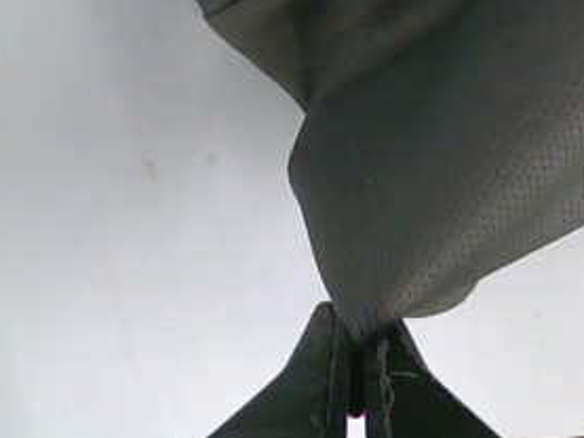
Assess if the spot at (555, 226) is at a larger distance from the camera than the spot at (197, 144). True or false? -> False.
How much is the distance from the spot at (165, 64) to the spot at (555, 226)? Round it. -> Just about 10 centimetres.
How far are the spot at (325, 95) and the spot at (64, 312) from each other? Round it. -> 9 centimetres
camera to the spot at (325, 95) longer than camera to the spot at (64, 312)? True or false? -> False.
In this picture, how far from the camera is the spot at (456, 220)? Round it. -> The camera is 14 centimetres from the spot at (456, 220).
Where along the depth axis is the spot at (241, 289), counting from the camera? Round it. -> It's 22 centimetres away.
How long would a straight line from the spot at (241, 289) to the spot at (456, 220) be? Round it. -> ~9 centimetres
